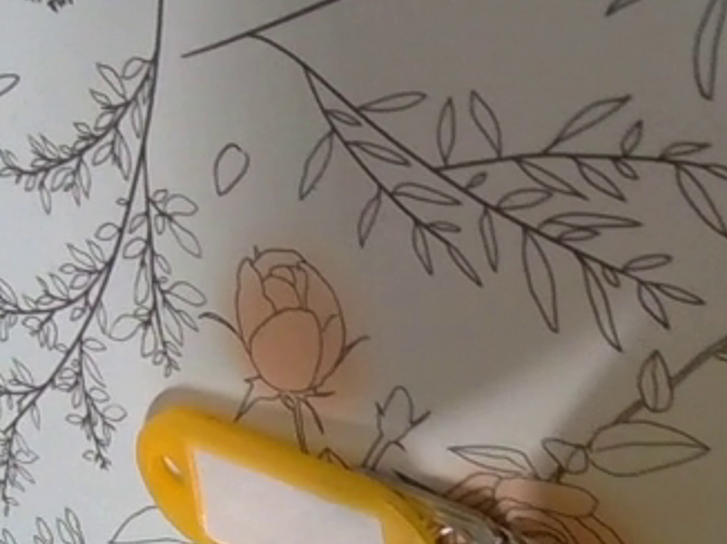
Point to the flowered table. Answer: <676, 183>
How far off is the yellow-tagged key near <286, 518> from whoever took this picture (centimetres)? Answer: 11.4cm
